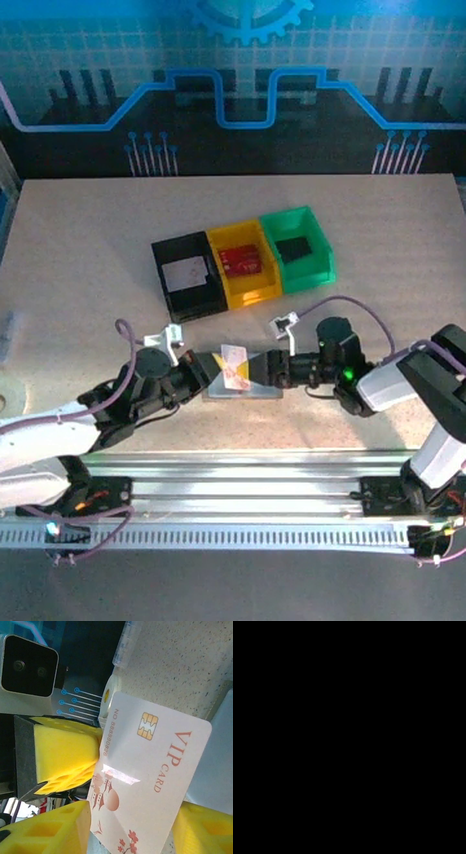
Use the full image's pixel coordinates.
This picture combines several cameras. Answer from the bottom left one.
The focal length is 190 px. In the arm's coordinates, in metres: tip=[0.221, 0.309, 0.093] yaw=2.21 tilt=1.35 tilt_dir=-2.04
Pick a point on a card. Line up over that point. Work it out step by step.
Card: at (151, 776)
Spot straight below the gripper: (133, 810)
Offset right in the picture ≈ 0.016 m
Offset up in the picture ≈ 0.012 m
Picture right, in the arm's axes = (cos(yaw), sin(yaw)) = (cos(2.21), sin(2.21)) = (-0.597, 0.803)
Picture up, in the arm's axes = (-sin(yaw), cos(yaw)) = (-0.803, -0.597)
Move = offset right × picture right + offset up × picture up = 0.016 × (-0.597, 0.803) + 0.012 × (-0.803, -0.597) = (-0.019, 0.006) m
Target = tip + move = (0.221, 0.309) + (-0.019, 0.006) = (0.202, 0.315) m
Length of the move = √((-0.019)² + 0.006²) = 0.01992 m
Already lined up (within 0.02 m)? 0.01992 < 0.02, so yes
